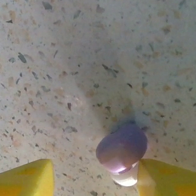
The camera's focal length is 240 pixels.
Of the spot at 46,128 and the glossy bean-shaped purple earbud located at 121,146, the camera is closer to the glossy bean-shaped purple earbud located at 121,146.
Seen from the camera, the spot at 153,129 lies at a depth of 0.09 m.
Seen from the camera, the speckled table located at 79,8 lies at a depth of 0.08 m.
The distance between the lens and the spot at 190,124 is 0.09 m.
The camera sees the spot at 37,5 at a depth of 0.09 m.
